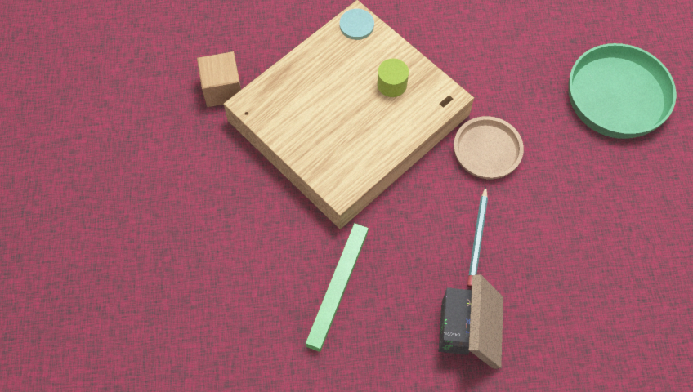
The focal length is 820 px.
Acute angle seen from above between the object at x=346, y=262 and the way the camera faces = 20°
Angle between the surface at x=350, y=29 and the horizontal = 1°
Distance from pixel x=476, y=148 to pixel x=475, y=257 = 14.1 cm
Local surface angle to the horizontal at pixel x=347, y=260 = 0°
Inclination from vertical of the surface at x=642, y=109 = 90°
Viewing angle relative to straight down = 25°
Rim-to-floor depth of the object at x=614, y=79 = 2.0 cm
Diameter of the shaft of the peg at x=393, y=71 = 3.5 cm
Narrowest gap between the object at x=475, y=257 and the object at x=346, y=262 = 11.9 cm
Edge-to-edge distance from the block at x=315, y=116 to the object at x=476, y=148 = 0.8 cm
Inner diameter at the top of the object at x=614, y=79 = 12.1 cm
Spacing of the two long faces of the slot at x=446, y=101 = 0.8 cm
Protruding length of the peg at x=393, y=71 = 2.8 cm
